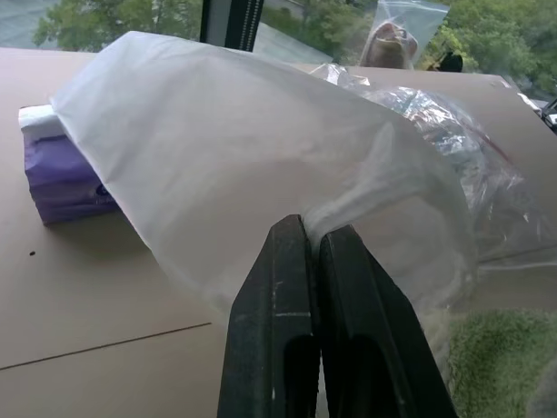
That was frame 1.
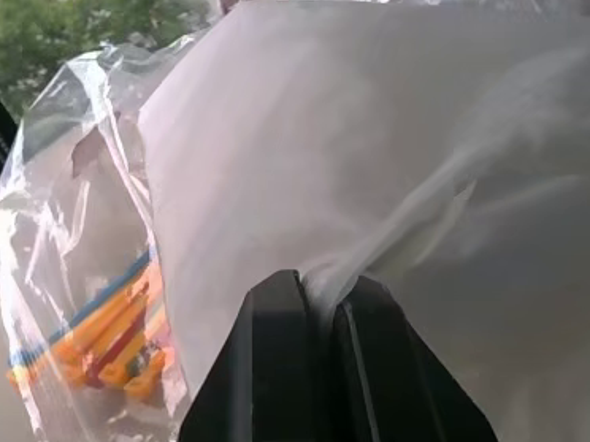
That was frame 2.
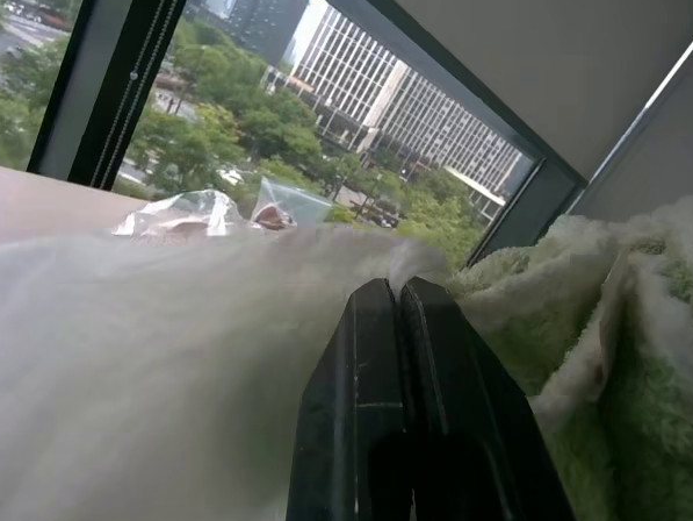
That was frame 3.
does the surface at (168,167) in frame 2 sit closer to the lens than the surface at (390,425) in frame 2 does nope
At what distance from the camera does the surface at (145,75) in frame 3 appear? Close to 788 mm.
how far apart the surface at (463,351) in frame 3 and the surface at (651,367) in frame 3 My estimate is 40 mm.
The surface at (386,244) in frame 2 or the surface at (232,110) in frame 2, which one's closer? The nearer one is the surface at (386,244) in frame 2.
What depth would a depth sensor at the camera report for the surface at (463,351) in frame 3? Around 70 mm.
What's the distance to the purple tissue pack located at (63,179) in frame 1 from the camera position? Looks like 248 mm.
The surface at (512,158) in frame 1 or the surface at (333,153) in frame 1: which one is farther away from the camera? The surface at (512,158) in frame 1 is the farther one.
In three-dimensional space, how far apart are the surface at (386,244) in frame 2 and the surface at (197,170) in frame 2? It comes to 62 mm.
